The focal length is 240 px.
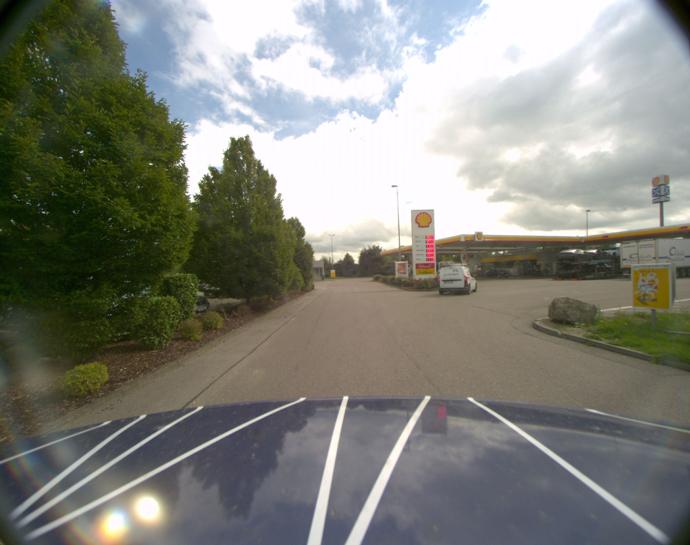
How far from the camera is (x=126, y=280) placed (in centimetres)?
349

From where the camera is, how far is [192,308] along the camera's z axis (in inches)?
242

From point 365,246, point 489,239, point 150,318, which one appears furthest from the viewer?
point 365,246

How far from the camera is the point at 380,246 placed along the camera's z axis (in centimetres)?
7312

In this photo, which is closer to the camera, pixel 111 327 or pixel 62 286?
pixel 62 286

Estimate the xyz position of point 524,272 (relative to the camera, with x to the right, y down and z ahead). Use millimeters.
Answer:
(32122, -432, 43710)

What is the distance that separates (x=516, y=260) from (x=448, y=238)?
29.7 meters

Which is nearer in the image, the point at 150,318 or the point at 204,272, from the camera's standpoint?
the point at 150,318

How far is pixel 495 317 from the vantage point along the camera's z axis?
837 centimetres

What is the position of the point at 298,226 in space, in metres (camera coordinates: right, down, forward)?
(-3.78, -3.85, 19.05)

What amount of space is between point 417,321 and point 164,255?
6968 millimetres

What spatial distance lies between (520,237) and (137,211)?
127 ft

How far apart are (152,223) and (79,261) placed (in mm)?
884

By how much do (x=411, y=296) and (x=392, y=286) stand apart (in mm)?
10969

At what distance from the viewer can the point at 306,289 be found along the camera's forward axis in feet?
62.4

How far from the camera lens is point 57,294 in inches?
117

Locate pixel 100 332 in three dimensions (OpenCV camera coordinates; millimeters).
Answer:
(-3488, 806, 3436)

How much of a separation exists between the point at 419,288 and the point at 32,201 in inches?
779

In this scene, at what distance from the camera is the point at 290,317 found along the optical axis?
30.5 ft

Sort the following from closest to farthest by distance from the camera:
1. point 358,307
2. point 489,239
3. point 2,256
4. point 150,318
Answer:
point 2,256 → point 150,318 → point 358,307 → point 489,239

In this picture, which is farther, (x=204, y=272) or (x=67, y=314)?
(x=204, y=272)

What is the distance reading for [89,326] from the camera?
3223 mm

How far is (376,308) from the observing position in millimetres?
11157
